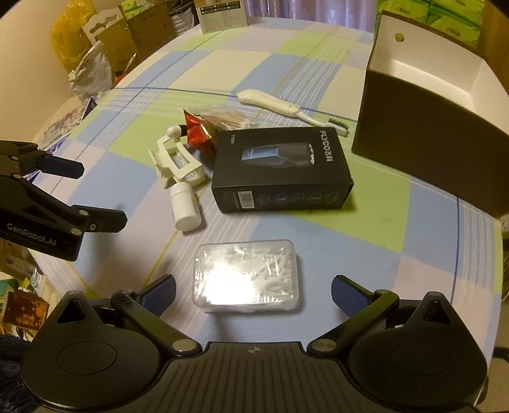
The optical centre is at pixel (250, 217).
position of the cream hair clip wrt camera, x forward, y left, z up, units cm?
26.4, 8.8, 6.6

Where is the white pill bottle located with respect to the camera? Answer as x, y, z in cm, with axes x forward, y left, z up.
22.8, 6.8, 1.3

